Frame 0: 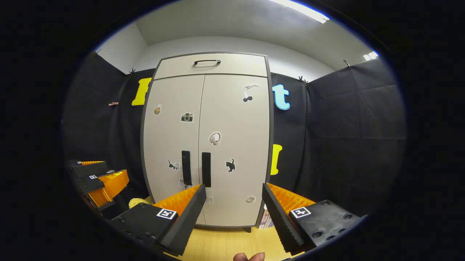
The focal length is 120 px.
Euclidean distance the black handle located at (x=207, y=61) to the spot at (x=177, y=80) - 16.5 centimetres.
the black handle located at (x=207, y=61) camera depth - 41.3 centimetres.
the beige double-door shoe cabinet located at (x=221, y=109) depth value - 41.2 centimetres.
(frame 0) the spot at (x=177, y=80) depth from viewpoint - 40.1 centimetres.
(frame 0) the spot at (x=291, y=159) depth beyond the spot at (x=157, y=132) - 61.2 centimetres.
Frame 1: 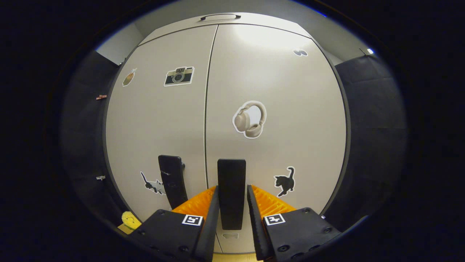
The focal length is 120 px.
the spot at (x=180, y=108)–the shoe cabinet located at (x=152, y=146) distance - 8.1 centimetres.
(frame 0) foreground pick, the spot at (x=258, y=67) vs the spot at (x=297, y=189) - The spot at (x=258, y=67).
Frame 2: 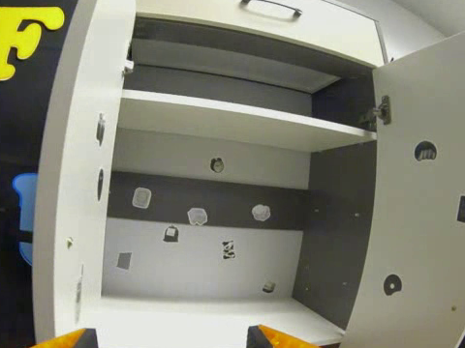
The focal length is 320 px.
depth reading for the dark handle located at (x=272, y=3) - 49.3 centimetres.
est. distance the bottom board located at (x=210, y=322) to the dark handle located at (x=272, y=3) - 73.1 centimetres.
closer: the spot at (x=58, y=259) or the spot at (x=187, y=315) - The spot at (x=58, y=259).
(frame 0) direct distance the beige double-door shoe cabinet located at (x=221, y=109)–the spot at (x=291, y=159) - 92.5 centimetres.
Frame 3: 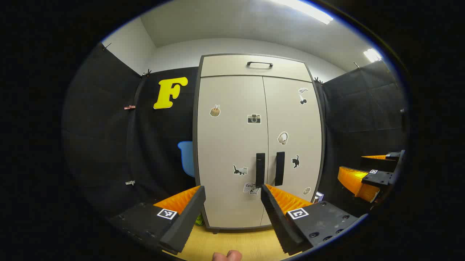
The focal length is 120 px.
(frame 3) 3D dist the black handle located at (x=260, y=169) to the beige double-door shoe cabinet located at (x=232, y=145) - 13.7 centimetres.
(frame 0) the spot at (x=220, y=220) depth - 39.7 centimetres.
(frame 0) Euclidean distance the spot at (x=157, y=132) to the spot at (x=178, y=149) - 12.1 centimetres.
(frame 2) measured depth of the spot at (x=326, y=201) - 73.2 centimetres.
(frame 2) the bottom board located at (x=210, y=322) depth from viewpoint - 59.0 centimetres.
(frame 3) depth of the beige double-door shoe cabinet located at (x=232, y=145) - 40.6 centimetres.
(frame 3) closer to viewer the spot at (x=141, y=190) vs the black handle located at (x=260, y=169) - The black handle located at (x=260, y=169).
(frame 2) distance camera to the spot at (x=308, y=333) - 54.9 centimetres.
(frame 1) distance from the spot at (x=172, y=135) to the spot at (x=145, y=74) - 15.7 centimetres.
